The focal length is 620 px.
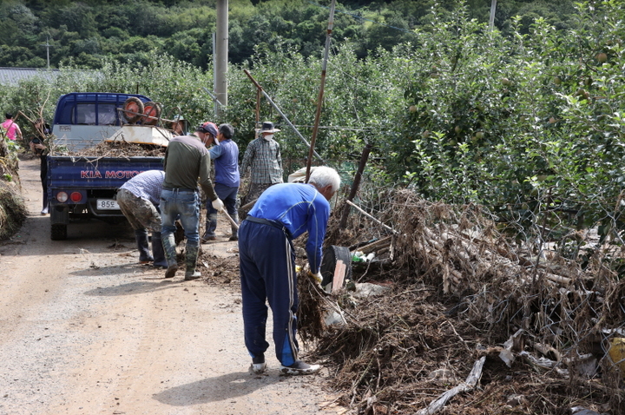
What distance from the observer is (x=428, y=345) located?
14.9 ft

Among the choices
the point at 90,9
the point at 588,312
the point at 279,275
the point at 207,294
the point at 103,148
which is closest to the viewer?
the point at 588,312

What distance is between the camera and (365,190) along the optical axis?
26.3 feet

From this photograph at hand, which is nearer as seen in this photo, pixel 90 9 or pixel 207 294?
pixel 207 294

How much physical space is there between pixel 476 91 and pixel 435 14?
4.92ft

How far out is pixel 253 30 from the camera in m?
50.2

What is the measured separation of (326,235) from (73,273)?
3.30 m

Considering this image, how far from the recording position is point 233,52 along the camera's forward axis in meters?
49.9

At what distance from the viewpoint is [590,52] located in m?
6.39

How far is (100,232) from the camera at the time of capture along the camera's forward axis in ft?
36.4

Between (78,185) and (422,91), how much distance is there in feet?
17.4

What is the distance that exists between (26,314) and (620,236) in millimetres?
5379

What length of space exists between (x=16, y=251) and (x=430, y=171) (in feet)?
20.8

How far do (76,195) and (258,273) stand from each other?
5.84 m

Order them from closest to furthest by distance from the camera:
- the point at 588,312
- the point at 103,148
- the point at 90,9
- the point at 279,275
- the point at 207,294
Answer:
1. the point at 588,312
2. the point at 279,275
3. the point at 207,294
4. the point at 103,148
5. the point at 90,9

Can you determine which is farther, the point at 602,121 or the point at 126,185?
the point at 126,185

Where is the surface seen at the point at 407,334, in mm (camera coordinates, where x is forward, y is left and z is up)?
(4578, -701, -938)

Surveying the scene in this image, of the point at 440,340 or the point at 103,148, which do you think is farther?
the point at 103,148

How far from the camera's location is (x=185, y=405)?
4.14 metres

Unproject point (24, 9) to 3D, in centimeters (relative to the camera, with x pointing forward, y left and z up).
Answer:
(6938, 3217, 2208)

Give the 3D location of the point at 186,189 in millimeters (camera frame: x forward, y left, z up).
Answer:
(7535, 1534, 216)

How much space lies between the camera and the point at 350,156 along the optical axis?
10766mm

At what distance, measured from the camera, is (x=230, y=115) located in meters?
13.9
